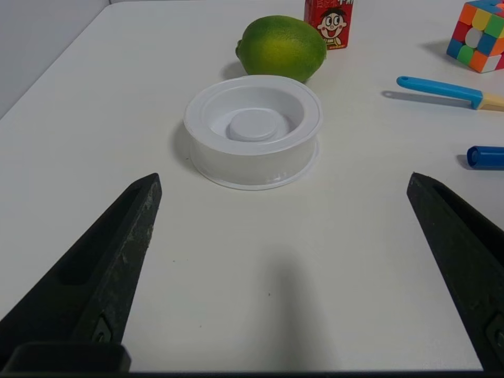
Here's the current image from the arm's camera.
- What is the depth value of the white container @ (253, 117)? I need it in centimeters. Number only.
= 27.8
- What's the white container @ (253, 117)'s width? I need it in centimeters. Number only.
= 9.2
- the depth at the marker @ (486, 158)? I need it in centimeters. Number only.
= 24.6
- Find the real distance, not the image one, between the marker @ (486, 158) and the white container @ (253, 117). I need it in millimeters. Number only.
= 178
